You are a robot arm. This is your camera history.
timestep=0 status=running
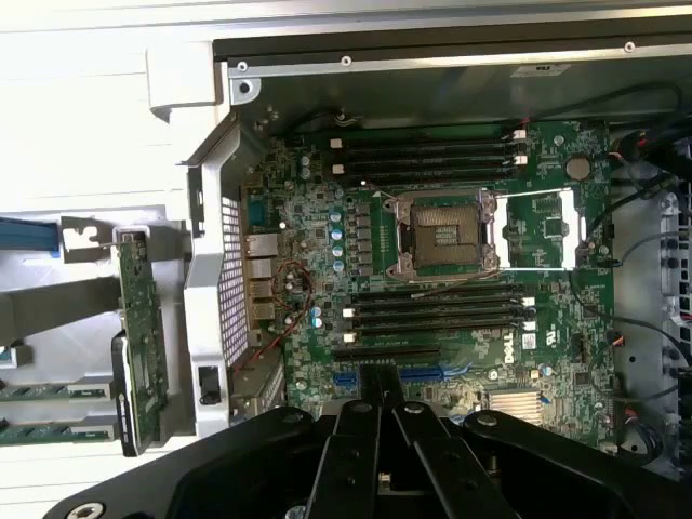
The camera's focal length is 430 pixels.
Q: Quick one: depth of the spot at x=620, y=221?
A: 0.364 meters.
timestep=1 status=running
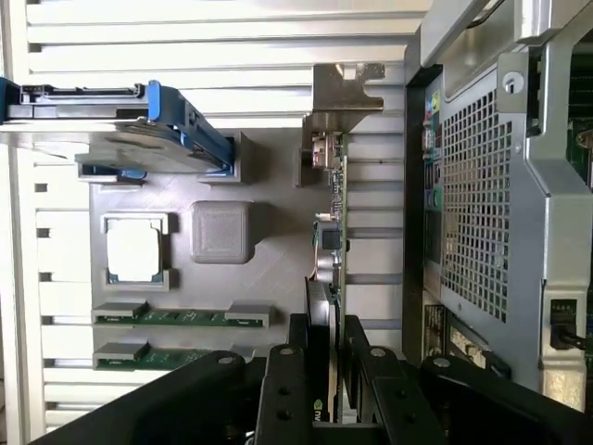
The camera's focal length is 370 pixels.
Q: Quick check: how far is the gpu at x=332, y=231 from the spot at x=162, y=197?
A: 0.206 meters.
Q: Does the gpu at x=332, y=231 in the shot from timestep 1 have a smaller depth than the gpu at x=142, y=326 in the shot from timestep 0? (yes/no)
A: Yes.
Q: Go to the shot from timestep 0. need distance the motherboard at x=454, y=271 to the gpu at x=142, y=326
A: 0.250 meters.
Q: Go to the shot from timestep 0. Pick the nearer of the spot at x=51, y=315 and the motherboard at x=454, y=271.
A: The spot at x=51, y=315.
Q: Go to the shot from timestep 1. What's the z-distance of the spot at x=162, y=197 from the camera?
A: 0.311 meters.
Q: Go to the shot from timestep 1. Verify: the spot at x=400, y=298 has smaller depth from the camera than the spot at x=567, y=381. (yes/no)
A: No.
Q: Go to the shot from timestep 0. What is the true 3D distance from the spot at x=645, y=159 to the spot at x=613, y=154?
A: 0.052 meters.
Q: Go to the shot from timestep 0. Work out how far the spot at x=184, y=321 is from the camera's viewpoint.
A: 0.375 meters.
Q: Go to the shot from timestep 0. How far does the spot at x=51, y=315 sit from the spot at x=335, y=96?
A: 0.245 meters.
